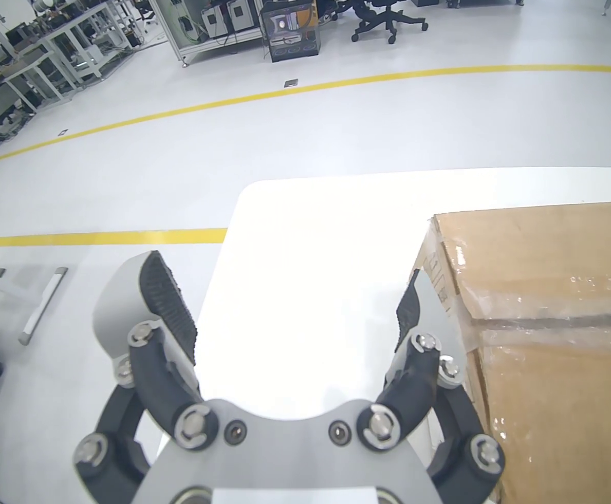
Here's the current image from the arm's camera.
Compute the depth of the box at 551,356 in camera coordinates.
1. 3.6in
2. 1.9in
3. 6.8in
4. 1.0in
3
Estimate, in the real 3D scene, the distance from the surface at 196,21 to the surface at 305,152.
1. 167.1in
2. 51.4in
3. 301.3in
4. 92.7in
4
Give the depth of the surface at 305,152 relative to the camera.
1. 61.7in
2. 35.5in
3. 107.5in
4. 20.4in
1
